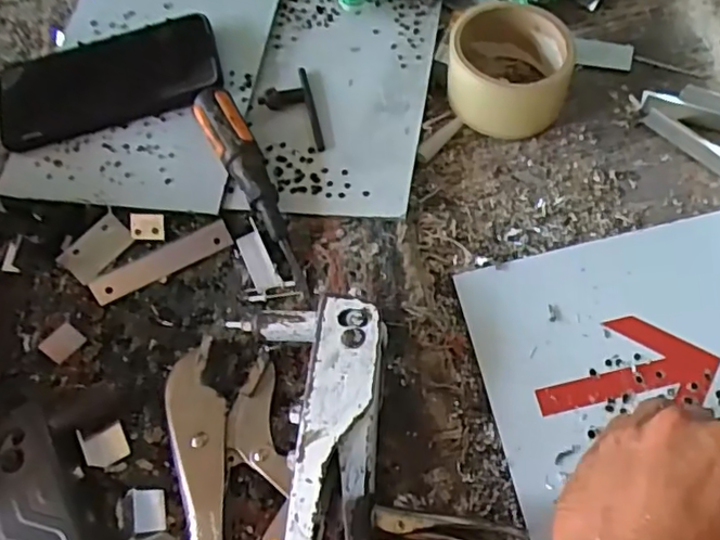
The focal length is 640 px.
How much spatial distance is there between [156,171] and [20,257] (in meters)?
0.106

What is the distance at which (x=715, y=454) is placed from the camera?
0.252 m

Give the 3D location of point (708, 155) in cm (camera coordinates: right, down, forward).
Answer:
(24.3, -8.0, 43.0)

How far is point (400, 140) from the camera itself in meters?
0.451

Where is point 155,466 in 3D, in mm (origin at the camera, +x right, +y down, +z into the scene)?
(-117, 113, 378)

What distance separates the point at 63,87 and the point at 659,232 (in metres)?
0.448

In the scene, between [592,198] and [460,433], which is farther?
[592,198]

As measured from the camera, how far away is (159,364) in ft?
1.333

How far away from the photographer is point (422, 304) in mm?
395

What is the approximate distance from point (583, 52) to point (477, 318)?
24.0 centimetres

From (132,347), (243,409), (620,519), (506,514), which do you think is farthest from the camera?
(132,347)

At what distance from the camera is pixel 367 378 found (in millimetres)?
344

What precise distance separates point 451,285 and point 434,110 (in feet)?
0.495

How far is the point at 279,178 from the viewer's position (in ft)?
1.490

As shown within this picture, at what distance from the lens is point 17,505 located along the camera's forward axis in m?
0.350

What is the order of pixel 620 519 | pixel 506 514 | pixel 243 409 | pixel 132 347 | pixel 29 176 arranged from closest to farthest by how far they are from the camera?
1. pixel 620 519
2. pixel 506 514
3. pixel 243 409
4. pixel 132 347
5. pixel 29 176

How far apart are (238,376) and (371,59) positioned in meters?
0.259

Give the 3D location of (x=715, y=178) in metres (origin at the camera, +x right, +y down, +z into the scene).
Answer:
(0.244, -0.063, 0.423)

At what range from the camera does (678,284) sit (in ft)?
1.266

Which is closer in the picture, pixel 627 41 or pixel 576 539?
pixel 576 539

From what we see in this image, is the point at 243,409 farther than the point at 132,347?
No

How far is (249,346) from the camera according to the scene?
1.334 ft

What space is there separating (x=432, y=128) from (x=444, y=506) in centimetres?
26.7
